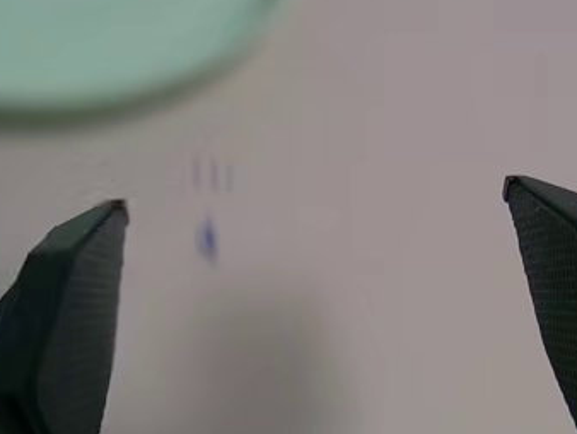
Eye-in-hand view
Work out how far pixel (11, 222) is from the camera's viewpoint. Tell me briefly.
The estimated depth of pixel (11, 222) from the camera is 22.7 cm.
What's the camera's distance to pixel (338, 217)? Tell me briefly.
From where the picture was taken, pixel (338, 217) is about 25.0 cm away.
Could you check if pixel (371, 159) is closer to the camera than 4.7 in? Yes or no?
No.
